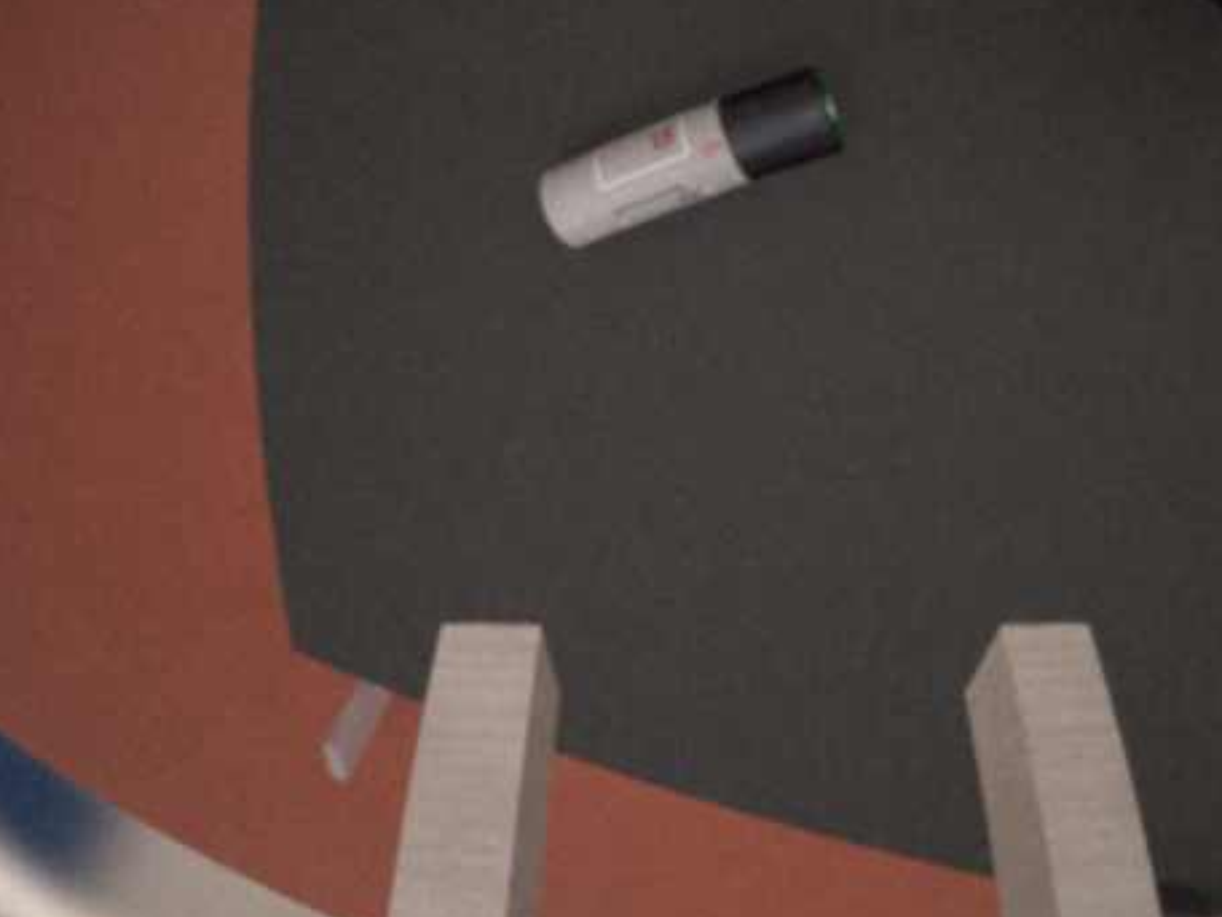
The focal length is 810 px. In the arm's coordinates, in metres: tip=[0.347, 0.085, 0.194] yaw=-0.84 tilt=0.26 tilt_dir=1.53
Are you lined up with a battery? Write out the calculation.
Battery: pixel (692, 156)
Spot straight below the gripper: (828, 305)
Offset right in the picture ~ -0.032 m
Offset up in the picture ~ 0.042 m
Picture right, in the arm's axes = (cos(yaw), sin(yaw)) = (cos(-0.84), sin(-0.84)) = (0.667, -0.745)
Picture up, in the arm's axes = (-sin(yaw), cos(yaw)) = (0.745, 0.667)
Move = offset right * picture right + offset up * picture up = -0.032 * (0.667, -0.745) + 0.042 * (0.745, 0.667) = (0.010, 0.052) m
Target = tip + move = (0.347, 0.085) + (0.010, 0.052) = (0.357, 0.137) m
Length of the move = sqrt(0.010**2 + 0.052**2) = 0.053 m
Lined up (within 0.02 m)? 0.053 >= 0.02, so no
